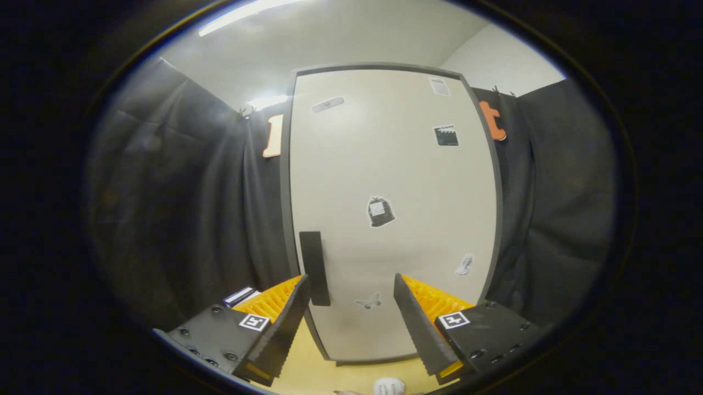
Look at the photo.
The camera sees the butterfly located at (368,303) at a depth of 10.6 inches.
Relative to the camera, the shoe cabinet located at (392,214) sits at a depth of 10.4 inches.
Along the camera's viewing axis, the door handle located at (314,267) is 10.1 inches out.
